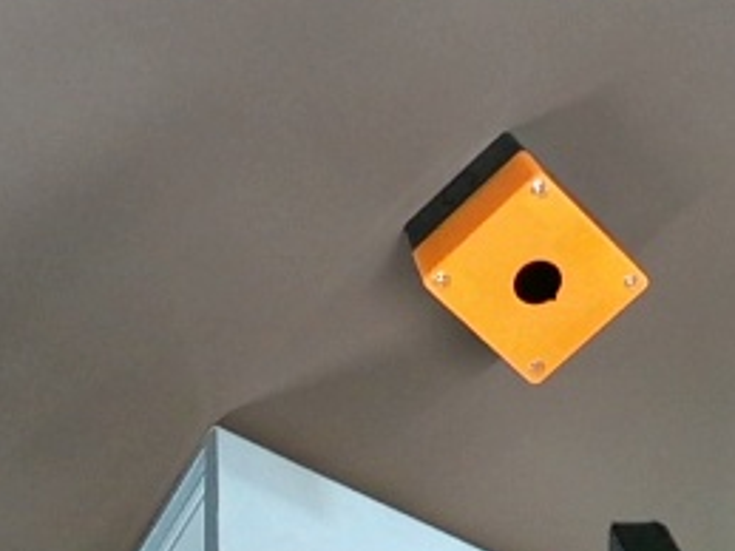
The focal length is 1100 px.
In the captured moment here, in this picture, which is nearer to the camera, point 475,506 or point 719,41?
point 719,41

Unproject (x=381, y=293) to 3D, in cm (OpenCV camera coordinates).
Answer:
(0.7, 0.8, 54.8)

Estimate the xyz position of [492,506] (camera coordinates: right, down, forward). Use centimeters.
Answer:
(6.7, 12.2, 60.8)

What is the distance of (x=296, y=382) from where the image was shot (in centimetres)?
56.3

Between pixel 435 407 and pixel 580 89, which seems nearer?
pixel 580 89

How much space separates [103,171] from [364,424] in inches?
7.35

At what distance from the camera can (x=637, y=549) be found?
0.145m

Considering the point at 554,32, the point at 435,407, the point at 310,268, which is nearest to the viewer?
the point at 554,32

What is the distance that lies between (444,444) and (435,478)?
0.021 m

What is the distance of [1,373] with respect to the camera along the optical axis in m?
0.544

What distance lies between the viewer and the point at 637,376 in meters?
0.584

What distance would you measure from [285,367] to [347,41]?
0.168 m

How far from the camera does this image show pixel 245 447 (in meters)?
0.558

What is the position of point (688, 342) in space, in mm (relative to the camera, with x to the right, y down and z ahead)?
(166, 34, 579)

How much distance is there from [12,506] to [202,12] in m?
0.274

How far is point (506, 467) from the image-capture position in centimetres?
59.8

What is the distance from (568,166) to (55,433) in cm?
28.7

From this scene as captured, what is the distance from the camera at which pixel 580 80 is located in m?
0.514

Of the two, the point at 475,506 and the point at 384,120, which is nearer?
the point at 384,120

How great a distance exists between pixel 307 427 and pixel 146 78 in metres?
0.198

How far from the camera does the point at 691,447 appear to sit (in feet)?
1.991

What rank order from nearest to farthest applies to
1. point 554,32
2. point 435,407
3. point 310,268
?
point 554,32 < point 310,268 < point 435,407

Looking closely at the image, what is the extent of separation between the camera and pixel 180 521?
55.2cm
